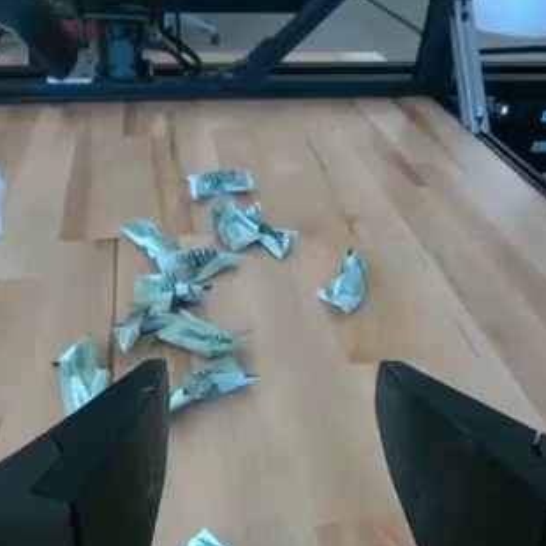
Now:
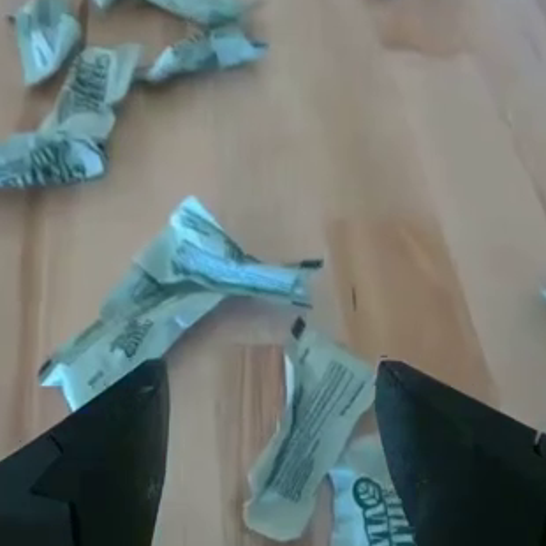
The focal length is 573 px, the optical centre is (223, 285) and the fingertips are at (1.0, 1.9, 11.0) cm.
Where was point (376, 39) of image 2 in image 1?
[341, 355]
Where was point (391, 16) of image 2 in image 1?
[352, 334]
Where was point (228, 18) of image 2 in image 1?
[223, 352]
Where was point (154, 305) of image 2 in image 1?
out of view
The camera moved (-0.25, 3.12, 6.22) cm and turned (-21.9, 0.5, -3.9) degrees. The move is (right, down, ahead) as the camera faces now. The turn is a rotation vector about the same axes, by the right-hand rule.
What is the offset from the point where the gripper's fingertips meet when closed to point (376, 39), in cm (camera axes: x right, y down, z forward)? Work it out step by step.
Match in image 1: (341, 355)
Lens distortion: small
With the camera's turn undone = (341, 355) rotated by (21.9, -0.5, 3.9) degrees = (341, 140)
Parallax in y = 140 − 39 = 101 px
Pixels from centre = 140 − 285 = -145 px
Depth = (focal length × move down − pixels from centre × move ahead) ÷ parallax = (573 × 3.12 − (-145) × 6.22) ÷ 101 = (1787.76 − (-901.9)) ÷ 101 = 2689.66 ÷ 101 = 26.6 cm
Right of the camera = (x − centre x) × depth ÷ focal length = (376 − 223) × 26.6 ÷ 573 = 7.1 cm
Down from the camera = (y − centre y) × depth ÷ focal length = (39 − 285) × 26.6 ÷ 573 = -11.4 cm
Offset = (right, down, depth) − fingertips = (7.1, -11.4, 26.6) − (1.0, 1.9, 11.0) = (6.1, -13.3, 15.6) cm
Between the fingers? no
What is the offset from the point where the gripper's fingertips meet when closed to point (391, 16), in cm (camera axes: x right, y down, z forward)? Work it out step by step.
Match in image 1: (352, 334)
Lens distortion: small
With the camera's turn undone = (352, 334) rotated by (21.9, -0.5, 3.9) degrees = (356, 119)
Parallax in y = 119 − 16 = 103 px
Pixels from centre = 119 − 285 = -166 px
Depth = (focal length × move down − pixels from centre × move ahead) ÷ parallax = (573 × 3.12 − (-166) × 6.22) ÷ 103 = (1787.76 − (-1032.52)) ÷ 103 = 2820.28 ÷ 103 = 27.4 cm
Right of the camera ≈ 8.1 cm
Down from the camera ≈ -13.0 cm
Offset = (right, down, depth) − fingertips = (8.1, -13.0, 27.4) − (1.0, 1.9, 11.0) = (7.1, -14.9, 16.4) cm
Between the fingers? no
